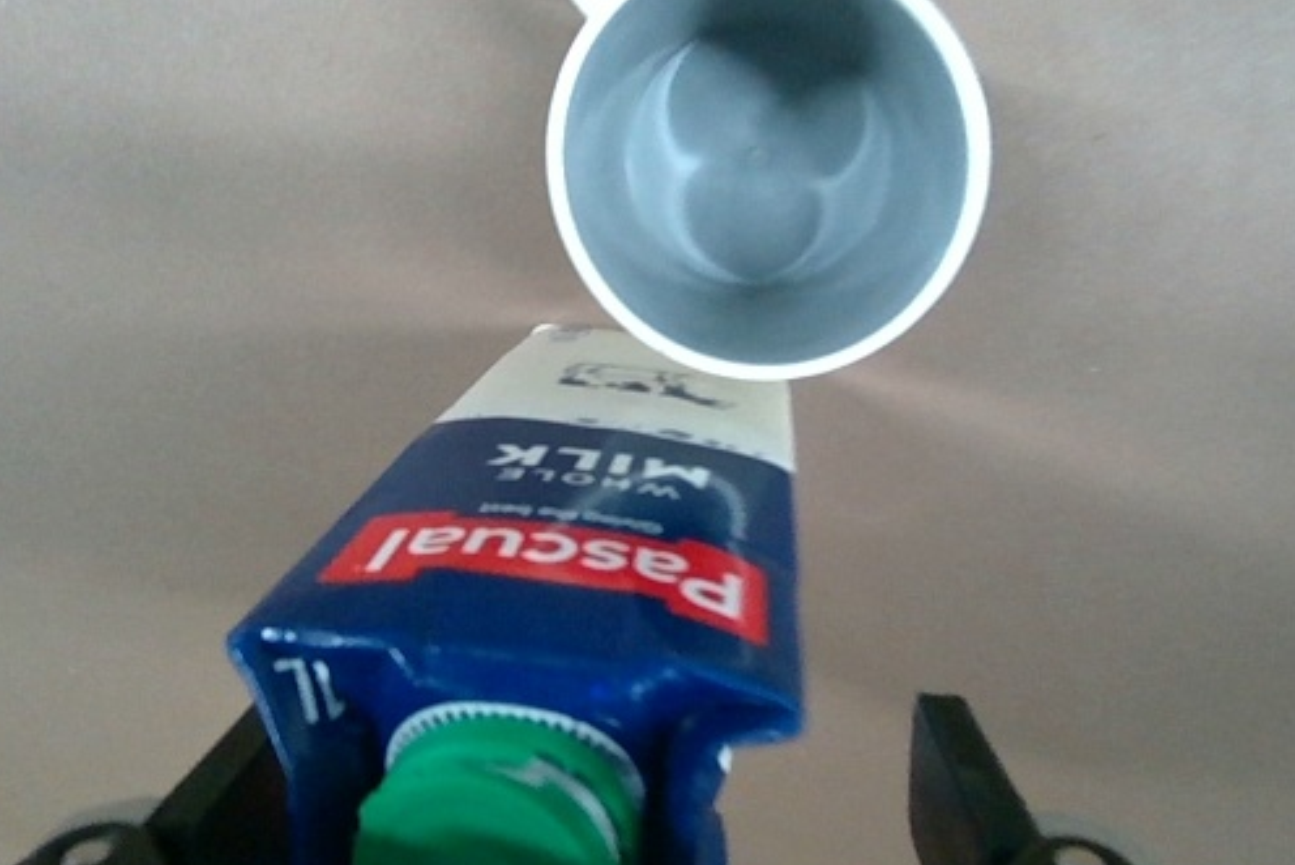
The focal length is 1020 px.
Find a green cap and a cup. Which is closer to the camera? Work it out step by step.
Green cap: at (497, 840), depth ≈ 10.6 cm
Cup: at (768, 145), depth ≈ 27.6 cm
Compare the depths: 10.6 < 27.6
Closer to the camera: green cap
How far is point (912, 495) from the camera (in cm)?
29.6
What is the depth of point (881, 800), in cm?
31.8
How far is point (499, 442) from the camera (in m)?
0.170
